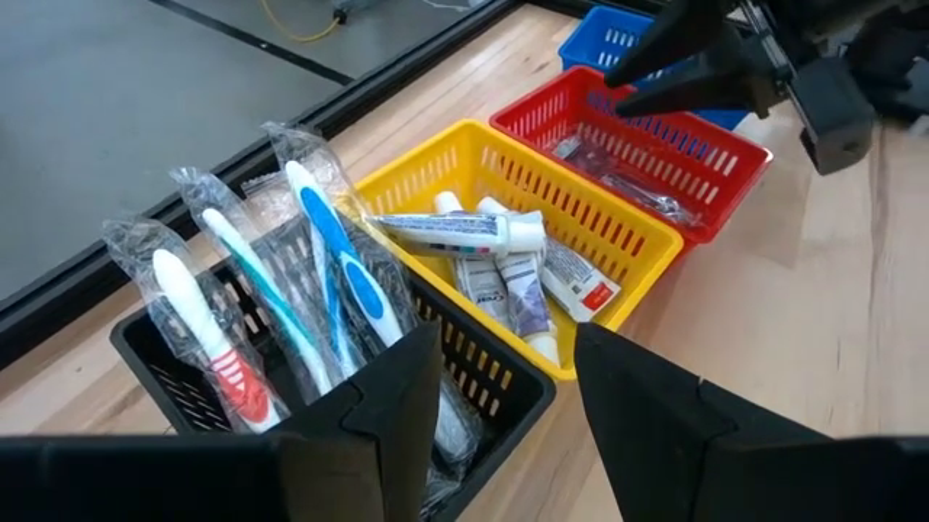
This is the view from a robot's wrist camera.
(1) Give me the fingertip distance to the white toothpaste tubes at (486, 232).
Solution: 5.8 inches
